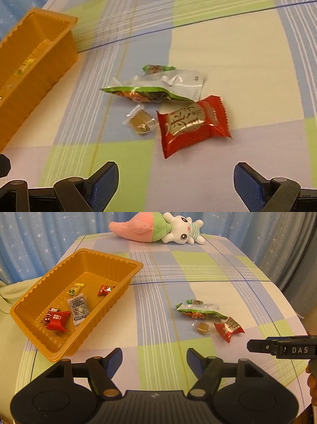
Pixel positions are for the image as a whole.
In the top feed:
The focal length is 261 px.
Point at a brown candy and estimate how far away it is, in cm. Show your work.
Pixel: (140, 123)
Edges: (132, 129), (148, 113)
Span in the image = sqrt((148 - 132)^2 + (129 - 113)^2) = 23 px
True span ≈ 2.4 cm
Depth = focal length * true span / span in the image = 261 * 2.4 / 23 = 27.2 cm
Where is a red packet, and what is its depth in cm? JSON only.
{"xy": [194, 126], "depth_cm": 22.3}
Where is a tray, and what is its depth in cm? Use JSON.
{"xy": [14, 86], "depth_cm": 31.1}
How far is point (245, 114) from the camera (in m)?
0.244
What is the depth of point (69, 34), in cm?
35.7
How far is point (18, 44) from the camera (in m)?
0.455
